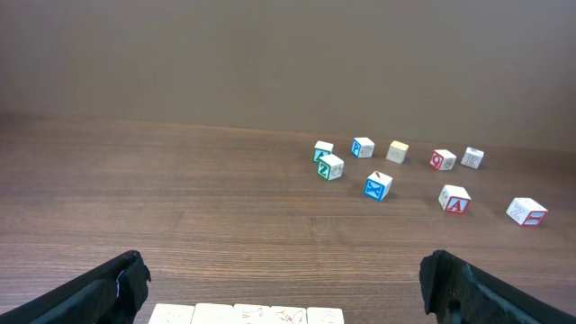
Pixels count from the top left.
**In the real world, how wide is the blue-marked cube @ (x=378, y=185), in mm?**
roughly 35 mm

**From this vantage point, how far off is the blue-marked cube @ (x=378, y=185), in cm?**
I'd say 43.2 cm.

